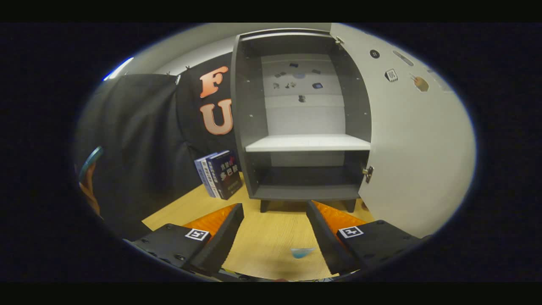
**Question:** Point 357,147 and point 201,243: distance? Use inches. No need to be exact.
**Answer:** Around 18 in

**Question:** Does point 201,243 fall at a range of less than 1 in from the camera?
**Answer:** No

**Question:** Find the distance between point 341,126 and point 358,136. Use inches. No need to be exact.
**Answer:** Around 8 in

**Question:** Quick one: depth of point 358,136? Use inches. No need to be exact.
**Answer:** Around 19 in

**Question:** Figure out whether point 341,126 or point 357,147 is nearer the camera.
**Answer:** Point 357,147

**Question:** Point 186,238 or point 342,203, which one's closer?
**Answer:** Point 186,238

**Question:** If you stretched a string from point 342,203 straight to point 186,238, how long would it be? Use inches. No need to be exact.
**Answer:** Around 24 in

